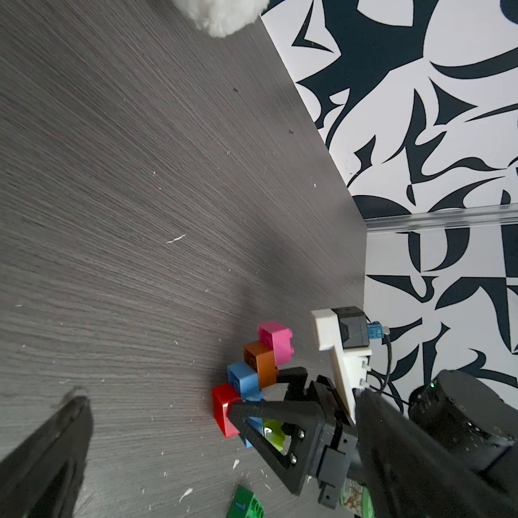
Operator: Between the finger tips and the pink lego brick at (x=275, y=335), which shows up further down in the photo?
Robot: In the photo, the finger tips appear further down.
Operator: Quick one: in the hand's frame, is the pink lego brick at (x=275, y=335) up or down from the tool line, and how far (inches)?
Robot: The up/down offset of the pink lego brick at (x=275, y=335) from the tool axis, in the end effector's frame, is 4.8 in down.
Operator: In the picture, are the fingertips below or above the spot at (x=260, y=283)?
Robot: The fingertips appear below the spot at (x=260, y=283) in the picture.
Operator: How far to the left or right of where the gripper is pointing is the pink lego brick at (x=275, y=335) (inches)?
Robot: The lateral shift required before the jaws line up with the pink lego brick at (x=275, y=335) is 2.2 in right.
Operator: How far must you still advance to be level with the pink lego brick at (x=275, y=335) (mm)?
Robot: To be level with the pink lego brick at (x=275, y=335), the gripper must still advance 168 mm.
